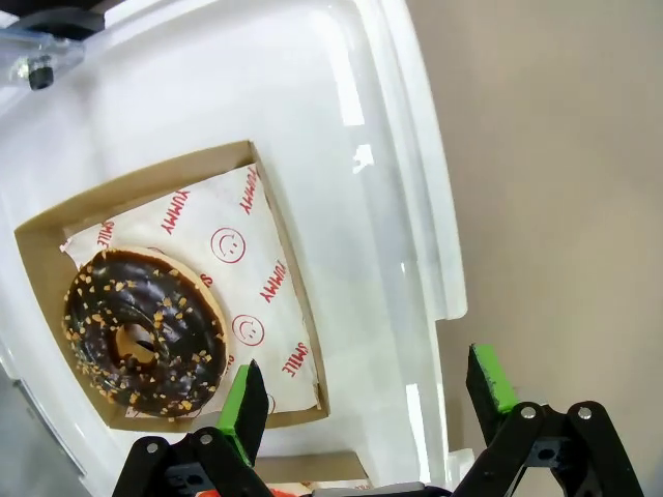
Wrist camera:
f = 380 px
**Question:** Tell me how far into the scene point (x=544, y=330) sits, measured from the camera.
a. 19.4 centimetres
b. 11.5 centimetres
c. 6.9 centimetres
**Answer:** a. 19.4 centimetres

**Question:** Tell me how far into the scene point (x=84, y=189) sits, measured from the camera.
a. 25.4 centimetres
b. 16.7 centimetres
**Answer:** b. 16.7 centimetres

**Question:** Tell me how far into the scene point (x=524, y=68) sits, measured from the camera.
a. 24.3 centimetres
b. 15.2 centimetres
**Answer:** b. 15.2 centimetres

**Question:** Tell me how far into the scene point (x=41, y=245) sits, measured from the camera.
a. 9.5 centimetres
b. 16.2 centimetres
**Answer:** b. 16.2 centimetres

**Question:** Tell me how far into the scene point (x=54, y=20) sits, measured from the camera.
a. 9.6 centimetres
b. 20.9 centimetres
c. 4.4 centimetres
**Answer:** a. 9.6 centimetres

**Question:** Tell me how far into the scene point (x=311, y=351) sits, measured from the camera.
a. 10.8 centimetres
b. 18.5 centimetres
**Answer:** b. 18.5 centimetres

